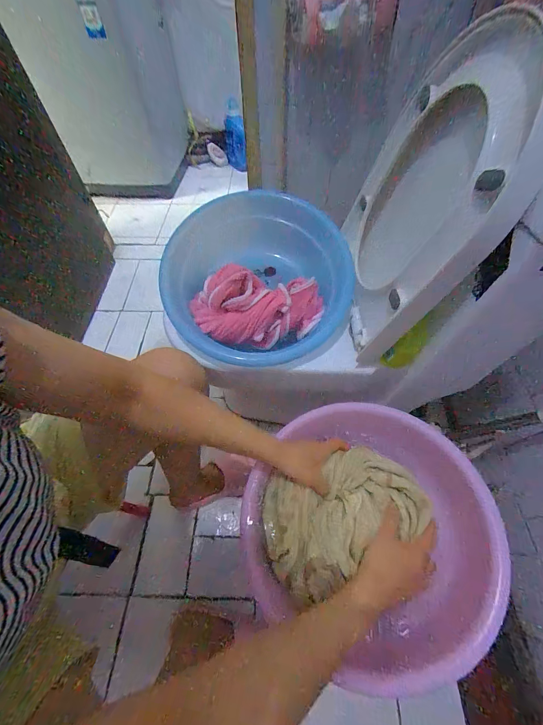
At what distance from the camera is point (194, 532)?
2.420ft

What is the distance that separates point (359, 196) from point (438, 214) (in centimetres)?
14.3

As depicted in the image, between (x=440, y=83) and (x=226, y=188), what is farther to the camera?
(x=226, y=188)

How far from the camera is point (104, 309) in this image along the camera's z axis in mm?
548

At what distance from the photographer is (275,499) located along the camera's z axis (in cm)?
45.3

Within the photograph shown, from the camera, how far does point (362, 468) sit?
1.476 feet

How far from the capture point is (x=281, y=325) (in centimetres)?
58.4

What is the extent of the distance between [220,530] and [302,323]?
0.560 metres

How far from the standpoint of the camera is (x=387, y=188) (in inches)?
20.21

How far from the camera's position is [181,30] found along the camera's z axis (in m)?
0.311

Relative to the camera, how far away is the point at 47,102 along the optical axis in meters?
0.488

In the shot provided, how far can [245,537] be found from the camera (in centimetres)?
72.5

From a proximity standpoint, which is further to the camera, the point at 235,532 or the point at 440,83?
the point at 235,532

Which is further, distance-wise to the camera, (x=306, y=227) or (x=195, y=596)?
(x=195, y=596)

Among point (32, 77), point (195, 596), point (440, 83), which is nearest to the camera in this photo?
point (440, 83)

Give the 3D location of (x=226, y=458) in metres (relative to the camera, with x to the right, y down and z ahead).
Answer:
(-0.120, 0.256, 0.781)

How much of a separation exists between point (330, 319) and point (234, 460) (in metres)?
0.452

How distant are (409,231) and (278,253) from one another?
27.3 centimetres

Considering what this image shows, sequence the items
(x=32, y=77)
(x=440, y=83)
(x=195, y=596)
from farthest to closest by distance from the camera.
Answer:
1. (x=195, y=596)
2. (x=32, y=77)
3. (x=440, y=83)

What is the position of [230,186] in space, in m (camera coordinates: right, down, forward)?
(-0.076, -0.330, 0.546)

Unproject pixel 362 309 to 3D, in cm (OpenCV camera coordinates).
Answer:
(17.2, -10.2, 55.5)

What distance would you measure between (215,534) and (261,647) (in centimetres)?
23.6

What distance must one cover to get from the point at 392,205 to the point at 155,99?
42.2cm
